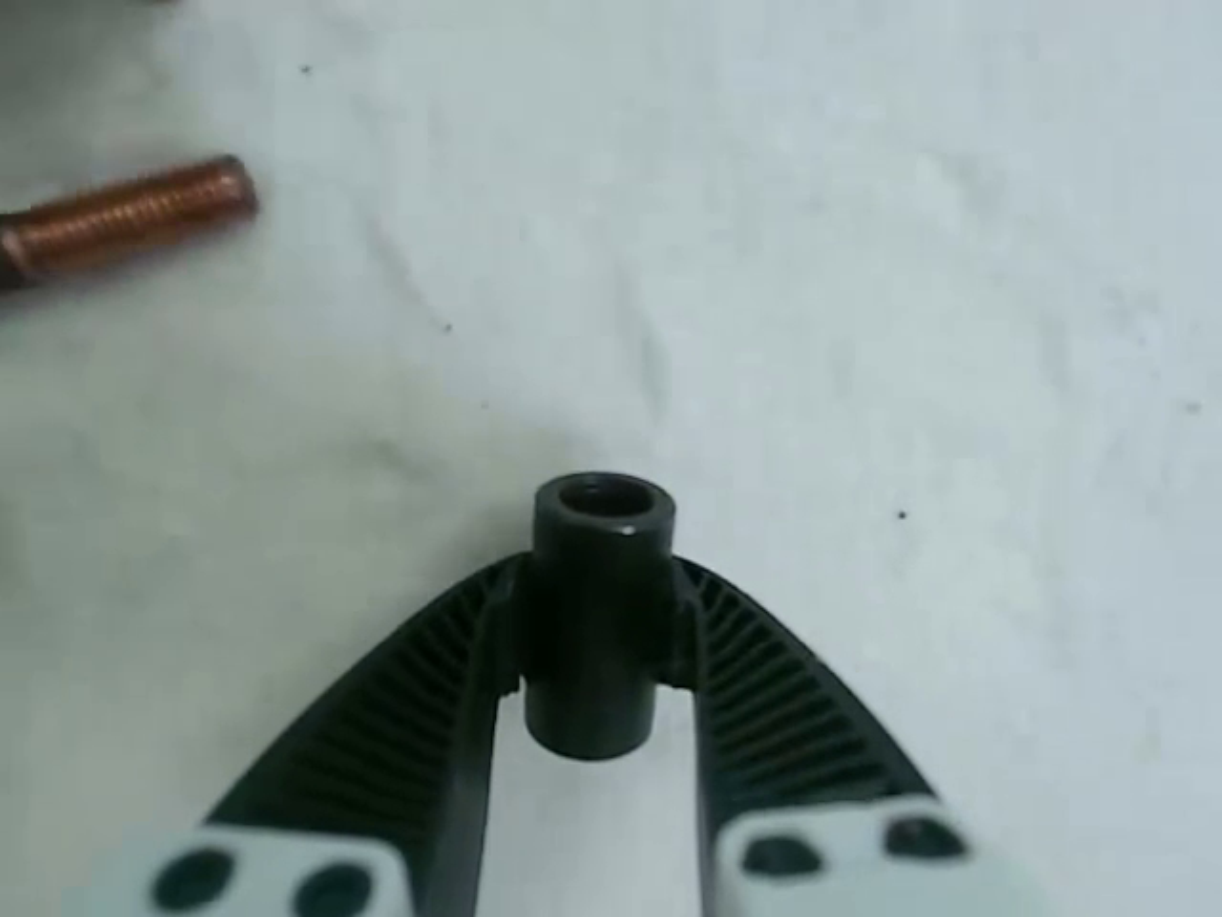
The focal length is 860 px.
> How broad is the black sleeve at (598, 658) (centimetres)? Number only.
2.3
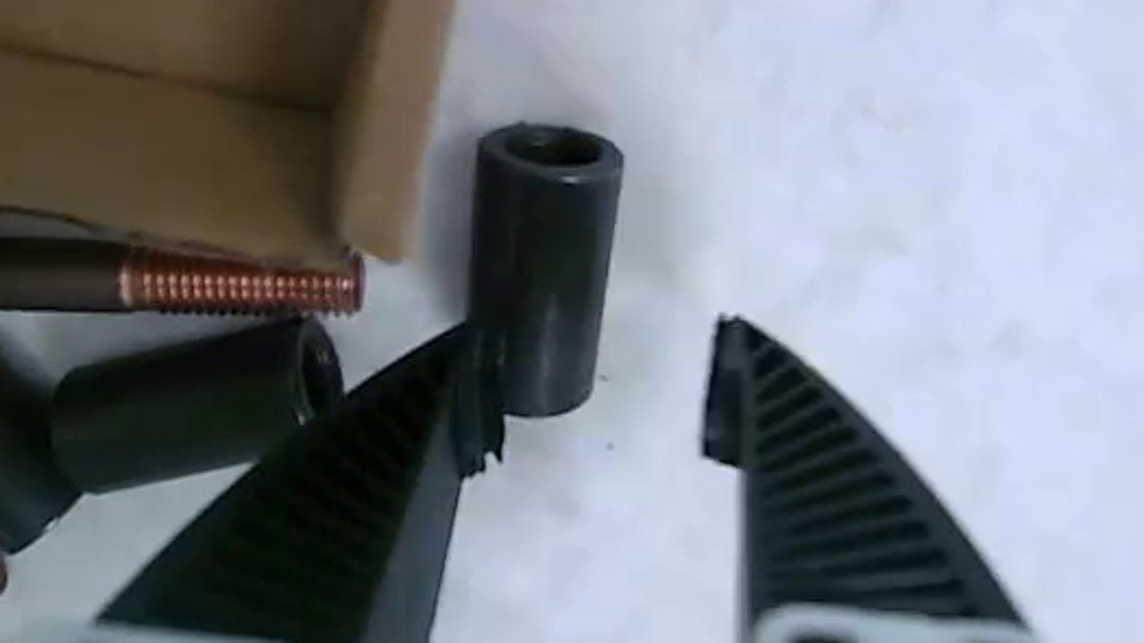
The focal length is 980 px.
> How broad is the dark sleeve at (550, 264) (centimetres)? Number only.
1.7
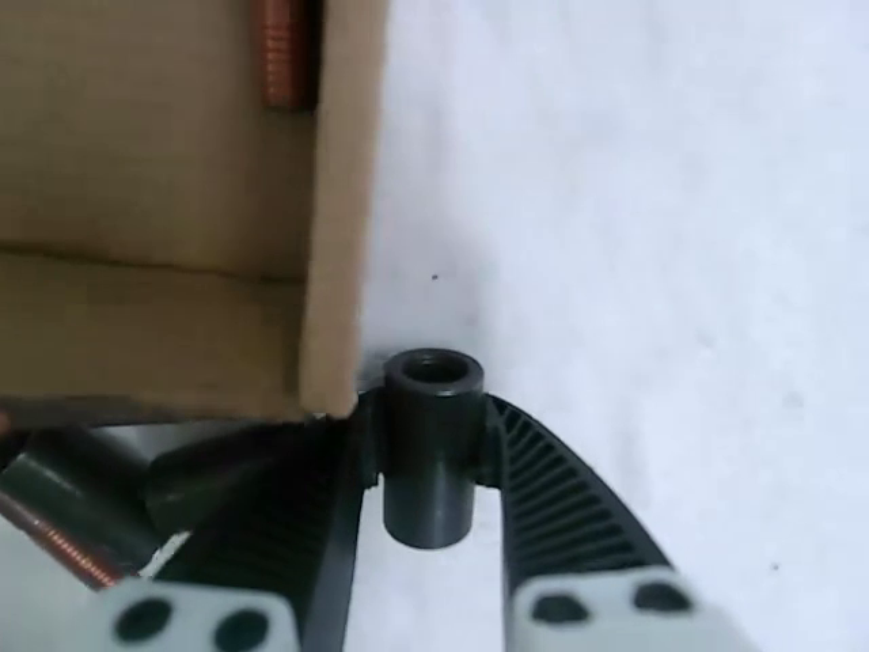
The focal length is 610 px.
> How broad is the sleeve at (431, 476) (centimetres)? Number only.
1.9
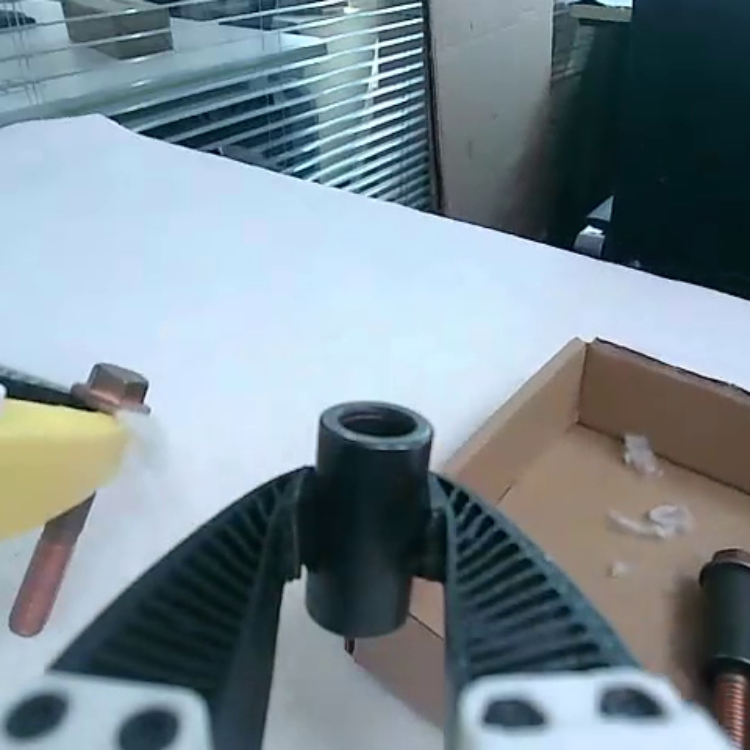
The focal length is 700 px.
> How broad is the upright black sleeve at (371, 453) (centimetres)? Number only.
2.0
